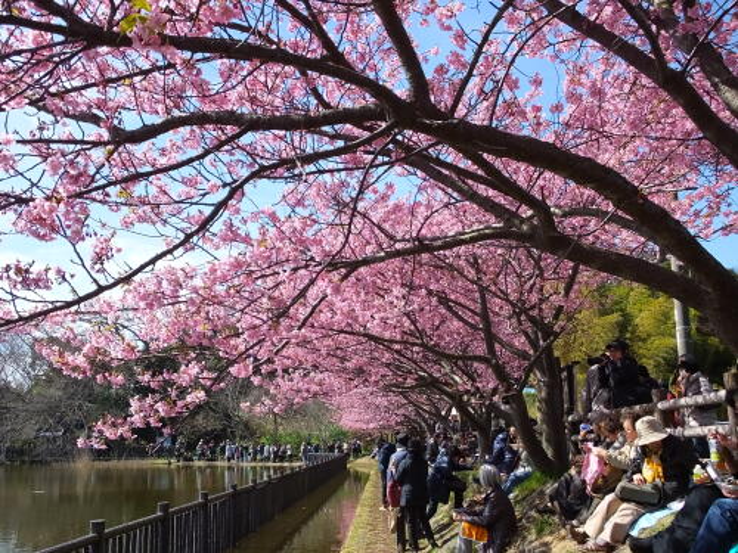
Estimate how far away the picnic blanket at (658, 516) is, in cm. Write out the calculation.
Edges: (628, 532), (684, 500)
Actual span: about 44.9 cm
Span in the image = sqrt((684 - 628)^2 + (532 - 500)^2) = 64 px
Focal length: about 720 px
Depth = focal length * actual span / span in the image = 720 * 44.9 / 64 = 505.1 cm
